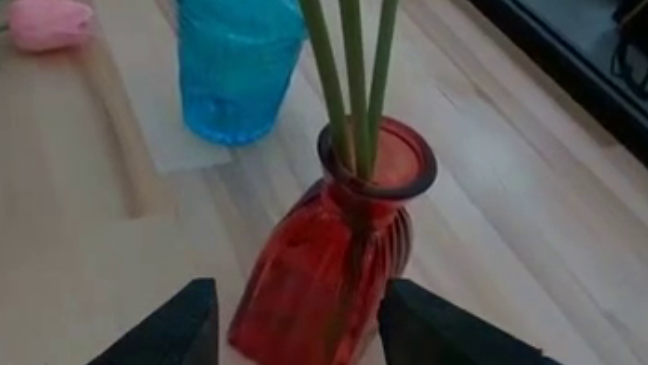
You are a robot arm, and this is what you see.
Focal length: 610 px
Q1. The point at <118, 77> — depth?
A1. 35.1 centimeters

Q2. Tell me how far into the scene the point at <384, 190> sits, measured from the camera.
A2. 18.2 centimeters

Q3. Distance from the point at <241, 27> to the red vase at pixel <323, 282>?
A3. 13.8 centimeters

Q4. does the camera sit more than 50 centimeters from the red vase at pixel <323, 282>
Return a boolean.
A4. False

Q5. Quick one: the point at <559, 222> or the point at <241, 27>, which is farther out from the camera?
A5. The point at <559, 222>

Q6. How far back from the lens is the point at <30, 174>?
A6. 28.6 centimeters

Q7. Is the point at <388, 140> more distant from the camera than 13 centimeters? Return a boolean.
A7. True

